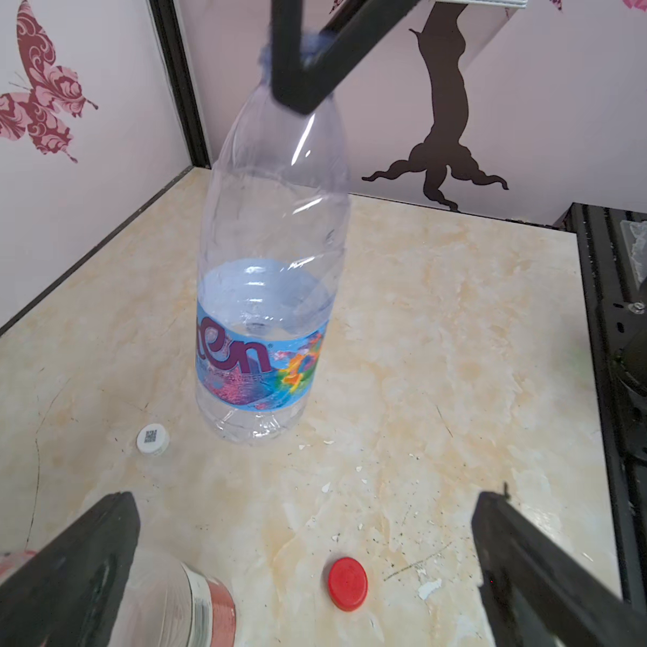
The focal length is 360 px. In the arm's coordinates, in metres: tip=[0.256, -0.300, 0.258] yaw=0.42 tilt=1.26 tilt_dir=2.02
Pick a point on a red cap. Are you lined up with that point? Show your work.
Red cap: at (346, 578)
Going straight down, the gripper lands at: (324, 633)
Gap right in the image ≈ 0.019 m
Gap up in the image ≈ 0.029 m
Image right, in the arm's axes = (cos(yaw), sin(yaw)) = (cos(0.42), sin(0.42)) = (0.913, 0.408)
Image up, in the arm's axes = (-sin(yaw), cos(yaw)) = (-0.408, 0.913)
Move = gap right × image right + gap up × image up = 0.019 × (0.913, 0.408) + 0.029 × (-0.408, 0.913) = (0.006, 0.034) m
Target = tip + move = (0.256, -0.300) + (0.006, 0.034) = (0.262, -0.266) m
Length of the move = √(0.006² + 0.034²) = 0.035 m
Lined up (within 0.02 m)? 0.035 ≥ 0.02, so no
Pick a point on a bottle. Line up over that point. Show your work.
Bottle: at (178, 610)
Going straight down, the gripper lands at: (324, 633)
Gap right in the image ≈ -0.066 m
Gap up in the image ≈ -0.005 m, ignoring height (the point only appears above the landing spot because of the viewpoint)
Image right, in the arm's axes = (cos(yaw), sin(yaw)) = (cos(0.42), sin(0.42)) = (0.913, 0.408)
Image up, in the arm's axes = (-sin(yaw), cos(yaw)) = (-0.408, 0.913)
Move = gap right × image right + gap up × image up = -0.066 × (0.913, 0.408) + (-0.005) × (-0.408, 0.913) = (-0.058, -0.031) m
Target = tip + move = (0.256, -0.300) + (-0.058, -0.031) = (0.198, -0.331) m
Length of the move = √((-0.058)² + (-0.031)²) = 0.066 m
Lined up to begin with (within 0.02 m)? 0.066 ≥ 0.02, so no
